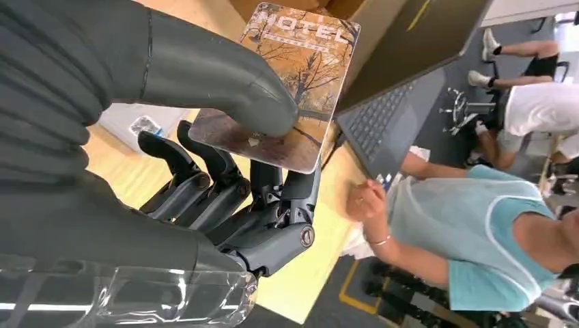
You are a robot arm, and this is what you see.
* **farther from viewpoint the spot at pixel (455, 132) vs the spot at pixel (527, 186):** The spot at pixel (455, 132).
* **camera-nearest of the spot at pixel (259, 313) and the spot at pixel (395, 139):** The spot at pixel (395, 139).
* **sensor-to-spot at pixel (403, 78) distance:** 35.6 centimetres.
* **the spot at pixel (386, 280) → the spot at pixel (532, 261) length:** 174.2 centimetres.
